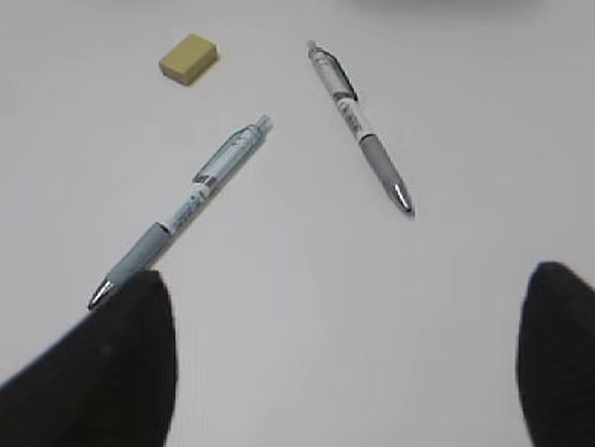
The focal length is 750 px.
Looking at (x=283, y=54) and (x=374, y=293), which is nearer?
(x=374, y=293)

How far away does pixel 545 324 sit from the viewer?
0.348 feet

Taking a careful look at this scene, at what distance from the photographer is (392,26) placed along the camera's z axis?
1.585 feet

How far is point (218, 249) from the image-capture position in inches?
15.82

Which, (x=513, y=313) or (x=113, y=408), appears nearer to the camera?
(x=113, y=408)

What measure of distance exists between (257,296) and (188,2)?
238 mm

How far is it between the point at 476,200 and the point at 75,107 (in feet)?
0.822

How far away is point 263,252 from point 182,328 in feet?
0.183

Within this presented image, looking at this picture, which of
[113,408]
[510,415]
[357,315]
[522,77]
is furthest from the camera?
[522,77]

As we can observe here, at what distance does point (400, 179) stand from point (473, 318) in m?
0.088

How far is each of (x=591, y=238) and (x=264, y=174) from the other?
0.180 m

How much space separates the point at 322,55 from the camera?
46.3 cm

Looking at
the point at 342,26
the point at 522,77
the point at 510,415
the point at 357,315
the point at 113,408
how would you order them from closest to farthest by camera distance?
the point at 113,408 < the point at 510,415 < the point at 357,315 < the point at 522,77 < the point at 342,26

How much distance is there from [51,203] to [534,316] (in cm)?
36.4

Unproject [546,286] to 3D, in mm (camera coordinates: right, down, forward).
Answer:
(36, 9, 107)

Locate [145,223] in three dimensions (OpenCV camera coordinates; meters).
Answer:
(-0.082, 0.000, 0.416)

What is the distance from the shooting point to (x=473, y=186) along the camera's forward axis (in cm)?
40.6

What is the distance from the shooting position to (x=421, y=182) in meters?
0.411

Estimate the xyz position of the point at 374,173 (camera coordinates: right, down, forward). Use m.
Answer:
(0.043, -0.028, 0.418)

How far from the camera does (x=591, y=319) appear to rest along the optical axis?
0.318 feet

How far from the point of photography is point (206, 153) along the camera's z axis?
438 mm

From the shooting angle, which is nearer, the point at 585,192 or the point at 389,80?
the point at 585,192

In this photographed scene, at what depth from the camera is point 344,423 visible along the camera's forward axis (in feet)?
1.128
